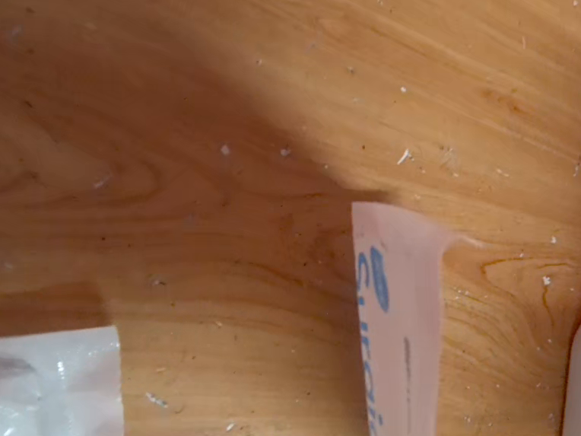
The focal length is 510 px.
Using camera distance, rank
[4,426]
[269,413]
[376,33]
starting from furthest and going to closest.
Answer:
[376,33] → [269,413] → [4,426]

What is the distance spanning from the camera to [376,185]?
18.3cm

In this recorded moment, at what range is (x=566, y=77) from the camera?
0.223 metres

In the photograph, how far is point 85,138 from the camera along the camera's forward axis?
15.1 centimetres

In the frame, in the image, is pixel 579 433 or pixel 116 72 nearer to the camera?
pixel 116 72

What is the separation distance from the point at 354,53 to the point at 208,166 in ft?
0.206

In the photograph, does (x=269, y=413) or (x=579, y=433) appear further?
(x=579, y=433)

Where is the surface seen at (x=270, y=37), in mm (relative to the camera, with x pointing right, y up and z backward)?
(-4, 52, -171)

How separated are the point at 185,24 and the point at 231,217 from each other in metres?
0.052

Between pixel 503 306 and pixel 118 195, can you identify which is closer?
pixel 118 195

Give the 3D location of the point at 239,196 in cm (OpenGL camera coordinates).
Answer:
(-1.3, 0.5, -16.5)

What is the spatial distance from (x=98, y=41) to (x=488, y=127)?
5.45 inches

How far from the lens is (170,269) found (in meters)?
0.157

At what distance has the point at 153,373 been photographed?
0.153 meters

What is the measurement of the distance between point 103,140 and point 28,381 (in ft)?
0.193

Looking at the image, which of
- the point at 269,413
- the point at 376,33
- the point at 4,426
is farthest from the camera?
the point at 376,33

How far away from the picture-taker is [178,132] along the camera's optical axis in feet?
0.524

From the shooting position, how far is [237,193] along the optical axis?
165 millimetres

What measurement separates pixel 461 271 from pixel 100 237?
0.411 ft

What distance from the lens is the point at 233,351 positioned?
0.529ft

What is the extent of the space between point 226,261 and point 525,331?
0.443 feet

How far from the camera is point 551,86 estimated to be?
219mm

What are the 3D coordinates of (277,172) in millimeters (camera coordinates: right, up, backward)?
(-2, 13, -169)
